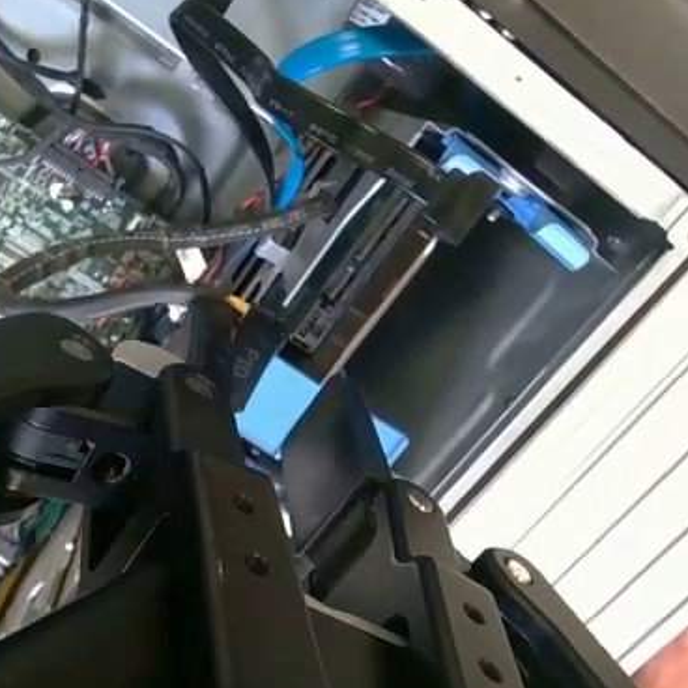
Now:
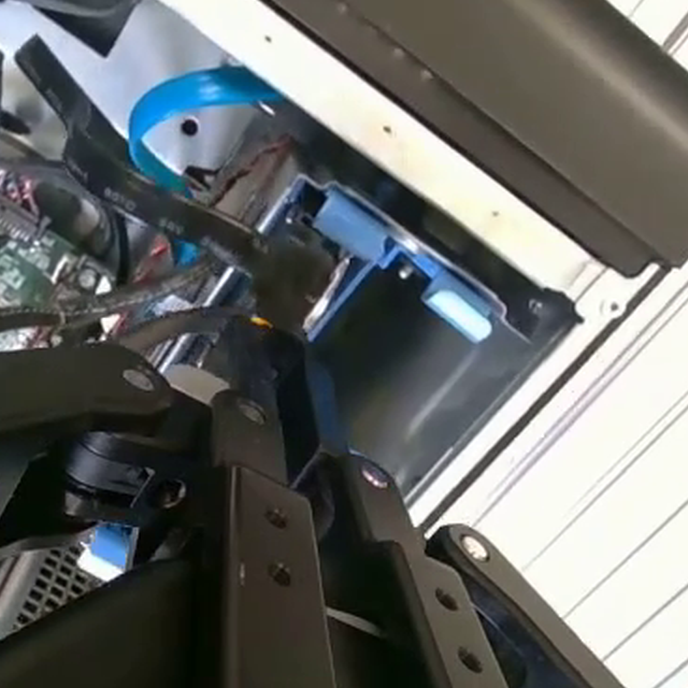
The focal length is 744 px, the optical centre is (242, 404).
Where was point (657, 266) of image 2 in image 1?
out of view
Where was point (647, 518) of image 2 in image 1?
[664, 460]
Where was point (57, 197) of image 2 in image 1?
[125, 159]
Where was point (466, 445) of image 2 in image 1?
[561, 363]
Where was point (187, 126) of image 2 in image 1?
hidden
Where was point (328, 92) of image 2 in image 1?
[470, 45]
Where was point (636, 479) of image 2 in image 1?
[655, 423]
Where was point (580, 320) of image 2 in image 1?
[670, 247]
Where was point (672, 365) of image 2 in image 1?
out of view
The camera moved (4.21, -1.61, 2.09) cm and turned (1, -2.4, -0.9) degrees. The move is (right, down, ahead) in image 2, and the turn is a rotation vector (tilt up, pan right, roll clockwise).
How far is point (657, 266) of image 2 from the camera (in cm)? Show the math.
In image 1: out of view, so can't triangulate
Depth ≈ 15.1 cm
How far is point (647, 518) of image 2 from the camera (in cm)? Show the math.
In image 1: (664, 460)
Lens distortion: small
Without the rotation = (664, 460) rotated by (-1, 2.4, 0.9) degrees = (706, 482)
Shift in x = 706 − 647 = 59 px
Pixels from centre = 706 − 242 = 464 px
Depth = (focal length × move right − pixels from centre × move ahead) ÷ shift = (744 × 4.21 − 464 × 2.09) ÷ 59 = (3132.24 − 969.76) ÷ 59 = 2162.48 ÷ 59 = 36.7 cm
